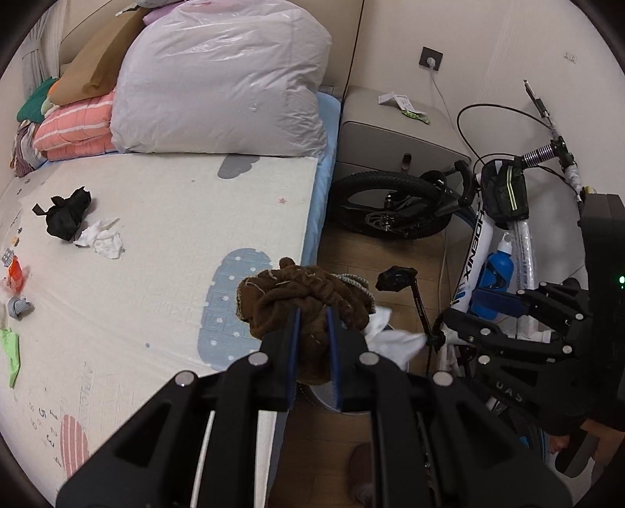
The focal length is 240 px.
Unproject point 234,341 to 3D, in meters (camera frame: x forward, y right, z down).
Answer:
(0.245, -0.089, 0.098)

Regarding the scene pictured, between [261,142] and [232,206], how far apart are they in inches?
5.52

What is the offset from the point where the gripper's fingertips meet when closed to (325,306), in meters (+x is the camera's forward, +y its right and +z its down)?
(0.001, 0.007, -0.005)

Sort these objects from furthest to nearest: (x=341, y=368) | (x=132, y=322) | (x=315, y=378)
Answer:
1. (x=132, y=322)
2. (x=315, y=378)
3. (x=341, y=368)

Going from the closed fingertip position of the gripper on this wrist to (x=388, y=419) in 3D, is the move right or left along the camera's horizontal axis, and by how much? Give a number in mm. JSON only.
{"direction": "right", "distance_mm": 19}

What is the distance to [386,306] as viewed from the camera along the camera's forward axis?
0.819m

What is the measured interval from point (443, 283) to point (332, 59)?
0.932 meters

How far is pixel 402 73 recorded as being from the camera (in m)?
0.716

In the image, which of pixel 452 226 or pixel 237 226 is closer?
pixel 237 226

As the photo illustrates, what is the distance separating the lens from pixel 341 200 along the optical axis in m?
0.765

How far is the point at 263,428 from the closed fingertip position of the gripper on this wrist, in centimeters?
16.7

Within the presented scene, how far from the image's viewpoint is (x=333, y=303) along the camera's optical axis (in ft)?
0.439

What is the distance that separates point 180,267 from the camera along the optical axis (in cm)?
28.9

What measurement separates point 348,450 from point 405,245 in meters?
0.818

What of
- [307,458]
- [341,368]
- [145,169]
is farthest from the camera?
[307,458]

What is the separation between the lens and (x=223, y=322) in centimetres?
25.5

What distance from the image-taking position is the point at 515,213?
1.171 feet

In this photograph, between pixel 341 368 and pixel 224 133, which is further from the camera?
pixel 224 133

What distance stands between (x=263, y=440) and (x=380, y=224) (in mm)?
737

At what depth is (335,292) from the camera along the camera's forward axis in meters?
0.138

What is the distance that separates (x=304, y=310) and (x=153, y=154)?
54.3 cm

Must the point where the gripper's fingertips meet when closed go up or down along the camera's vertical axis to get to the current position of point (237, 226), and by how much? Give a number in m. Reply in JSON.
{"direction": "up", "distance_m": 0.073}

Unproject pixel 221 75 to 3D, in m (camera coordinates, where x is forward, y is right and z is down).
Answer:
(0.296, -0.154, -0.297)

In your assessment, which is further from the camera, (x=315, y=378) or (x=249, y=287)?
(x=249, y=287)

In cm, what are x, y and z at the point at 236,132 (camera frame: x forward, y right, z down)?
(37.4, -13.8, -21.6)

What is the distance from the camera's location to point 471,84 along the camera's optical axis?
644 mm

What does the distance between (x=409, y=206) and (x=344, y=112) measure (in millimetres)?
359
